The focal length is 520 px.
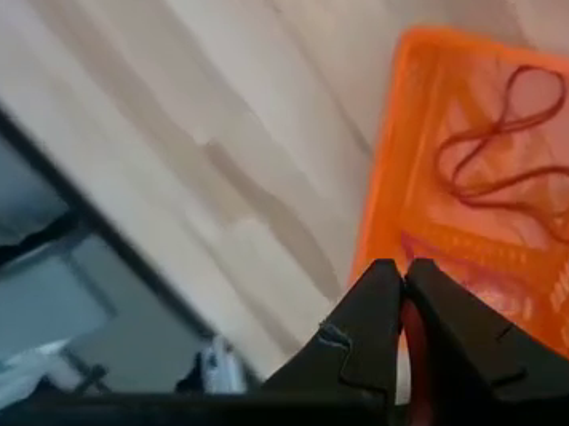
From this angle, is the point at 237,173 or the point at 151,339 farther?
the point at 151,339

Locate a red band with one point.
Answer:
(494, 131)

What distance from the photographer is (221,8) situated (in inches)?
10.27

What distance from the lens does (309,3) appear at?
0.793 ft

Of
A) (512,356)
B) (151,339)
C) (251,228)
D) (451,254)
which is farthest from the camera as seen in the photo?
(151,339)

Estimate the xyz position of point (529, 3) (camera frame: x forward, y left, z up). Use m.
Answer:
(0.203, -0.102, 0.088)

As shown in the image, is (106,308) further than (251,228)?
Yes

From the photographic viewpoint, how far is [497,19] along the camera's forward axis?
0.692ft

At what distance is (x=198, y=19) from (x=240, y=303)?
19.1 centimetres

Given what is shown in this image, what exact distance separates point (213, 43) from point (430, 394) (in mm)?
231

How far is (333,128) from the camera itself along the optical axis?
0.270 m

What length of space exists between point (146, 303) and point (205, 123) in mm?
164

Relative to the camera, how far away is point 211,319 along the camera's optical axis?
39.2 cm

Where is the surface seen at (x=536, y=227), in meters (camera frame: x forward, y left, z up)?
(0.251, -0.129, -0.008)

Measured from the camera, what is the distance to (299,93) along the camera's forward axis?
268 mm

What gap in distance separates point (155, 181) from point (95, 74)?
0.071 meters

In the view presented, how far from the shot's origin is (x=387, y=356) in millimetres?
65

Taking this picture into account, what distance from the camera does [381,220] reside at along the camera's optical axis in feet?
0.772
